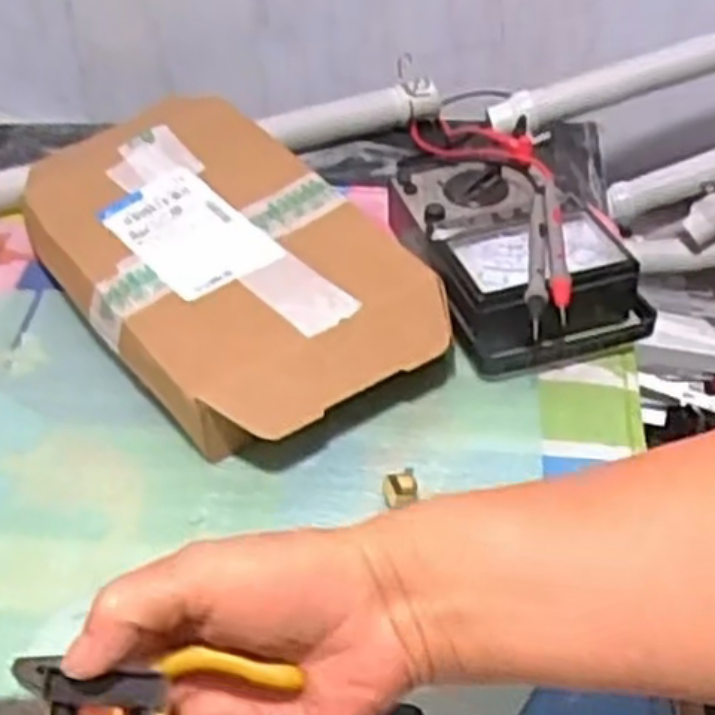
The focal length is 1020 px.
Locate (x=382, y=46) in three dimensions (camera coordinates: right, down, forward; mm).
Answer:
(21, -269, 896)

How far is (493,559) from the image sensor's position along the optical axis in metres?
0.34

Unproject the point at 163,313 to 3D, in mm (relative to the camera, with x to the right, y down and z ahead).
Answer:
(-120, -27, 623)

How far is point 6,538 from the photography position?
0.57m

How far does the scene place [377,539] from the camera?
34.8cm

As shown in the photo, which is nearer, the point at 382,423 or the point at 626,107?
the point at 382,423

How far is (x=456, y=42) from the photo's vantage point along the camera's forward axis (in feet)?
2.92

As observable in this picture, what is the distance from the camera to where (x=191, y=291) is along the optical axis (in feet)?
2.07

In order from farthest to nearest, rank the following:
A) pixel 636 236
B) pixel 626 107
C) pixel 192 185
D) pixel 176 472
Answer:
pixel 636 236 > pixel 626 107 > pixel 192 185 > pixel 176 472

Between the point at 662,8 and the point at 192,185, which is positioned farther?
the point at 662,8

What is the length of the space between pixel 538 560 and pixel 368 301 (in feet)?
1.00

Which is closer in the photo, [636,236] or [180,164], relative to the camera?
[180,164]

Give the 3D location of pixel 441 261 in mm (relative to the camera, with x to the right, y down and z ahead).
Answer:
(53, -61, 660)

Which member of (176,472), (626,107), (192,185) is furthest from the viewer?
(626,107)

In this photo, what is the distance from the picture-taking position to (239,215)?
68.6cm

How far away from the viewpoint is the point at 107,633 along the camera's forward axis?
1.046 ft

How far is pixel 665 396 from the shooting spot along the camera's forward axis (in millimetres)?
837

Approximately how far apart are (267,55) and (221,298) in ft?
1.24

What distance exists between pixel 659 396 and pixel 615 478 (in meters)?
0.51

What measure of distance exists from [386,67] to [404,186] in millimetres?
221

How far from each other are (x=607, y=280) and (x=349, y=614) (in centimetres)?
37.4

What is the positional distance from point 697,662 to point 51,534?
0.37m

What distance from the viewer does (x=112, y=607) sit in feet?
1.06
